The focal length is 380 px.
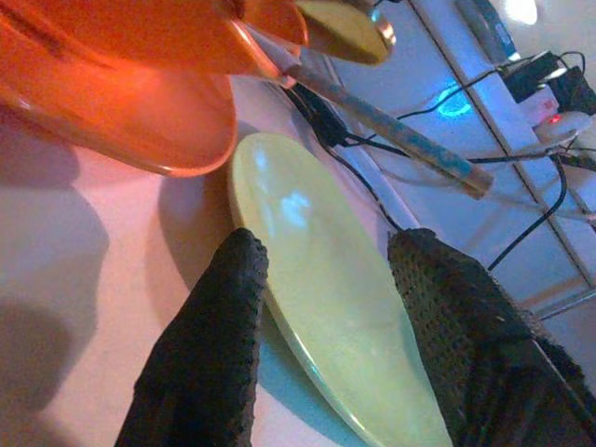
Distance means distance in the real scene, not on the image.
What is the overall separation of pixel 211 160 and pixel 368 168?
428mm

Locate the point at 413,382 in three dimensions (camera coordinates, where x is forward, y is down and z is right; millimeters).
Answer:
(249, 106, 74)

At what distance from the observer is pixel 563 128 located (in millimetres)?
523

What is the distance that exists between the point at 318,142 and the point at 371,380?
33.0cm

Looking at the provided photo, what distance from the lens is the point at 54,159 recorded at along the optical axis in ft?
0.376

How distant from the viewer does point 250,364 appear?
0.217 feet

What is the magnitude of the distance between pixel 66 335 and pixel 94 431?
23 mm

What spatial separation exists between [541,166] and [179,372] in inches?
23.02

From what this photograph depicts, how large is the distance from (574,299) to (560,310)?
25mm

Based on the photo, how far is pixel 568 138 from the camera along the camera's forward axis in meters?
0.514

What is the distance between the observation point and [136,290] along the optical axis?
11.6 centimetres

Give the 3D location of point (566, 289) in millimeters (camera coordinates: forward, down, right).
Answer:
(569, 101, 403)

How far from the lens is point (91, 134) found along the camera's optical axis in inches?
4.44

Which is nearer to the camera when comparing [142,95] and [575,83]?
[142,95]

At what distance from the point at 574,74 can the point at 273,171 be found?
0.539 meters

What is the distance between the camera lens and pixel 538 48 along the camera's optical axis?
0.557 meters

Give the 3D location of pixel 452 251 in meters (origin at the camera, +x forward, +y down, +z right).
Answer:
(0.084, 0.007, 0.034)

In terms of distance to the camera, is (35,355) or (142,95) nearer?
(35,355)

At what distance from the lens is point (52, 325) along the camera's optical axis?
0.089 meters

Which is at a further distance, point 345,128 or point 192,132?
point 345,128

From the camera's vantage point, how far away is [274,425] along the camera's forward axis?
130 millimetres

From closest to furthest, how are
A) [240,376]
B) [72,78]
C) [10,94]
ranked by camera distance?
1. [240,376]
2. [10,94]
3. [72,78]

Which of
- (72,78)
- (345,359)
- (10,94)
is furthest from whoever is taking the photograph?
(345,359)
